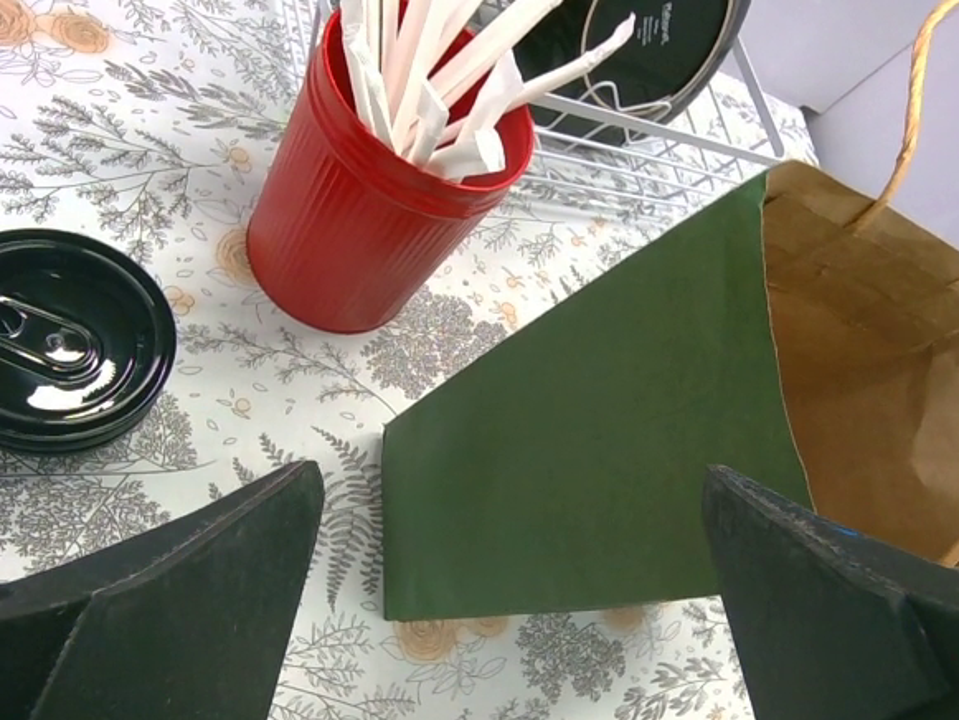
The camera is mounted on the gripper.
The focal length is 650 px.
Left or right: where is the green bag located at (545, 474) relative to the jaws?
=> right
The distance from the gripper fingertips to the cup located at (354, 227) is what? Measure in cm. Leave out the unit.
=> 20.1
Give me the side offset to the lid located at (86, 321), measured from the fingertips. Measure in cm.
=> left by 19.0
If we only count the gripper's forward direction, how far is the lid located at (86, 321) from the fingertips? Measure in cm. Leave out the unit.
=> 12.7
